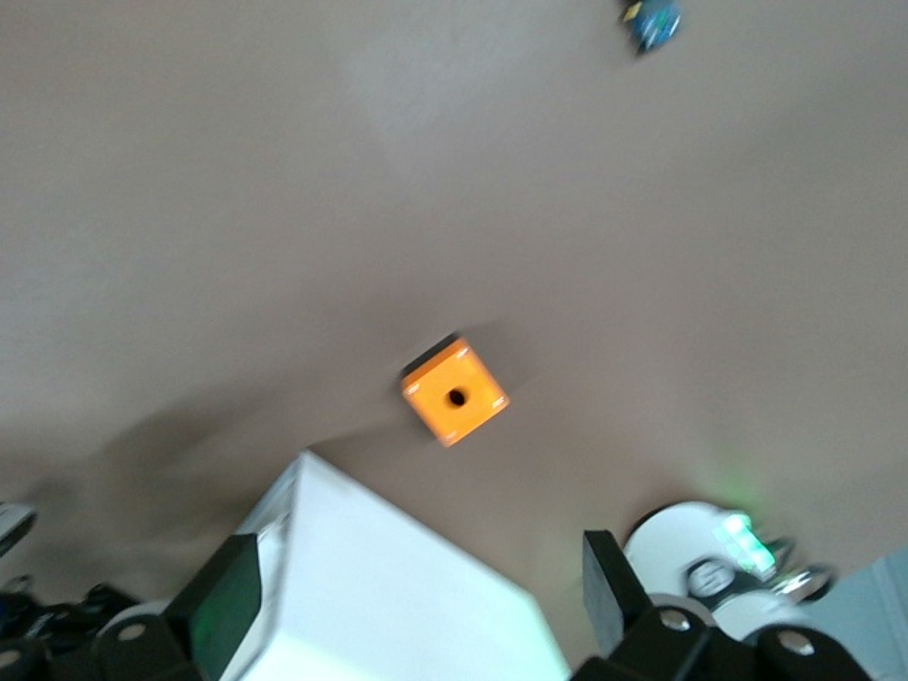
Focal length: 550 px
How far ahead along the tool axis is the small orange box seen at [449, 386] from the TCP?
37.7 centimeters
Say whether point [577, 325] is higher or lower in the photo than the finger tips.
higher
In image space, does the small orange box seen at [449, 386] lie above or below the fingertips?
above
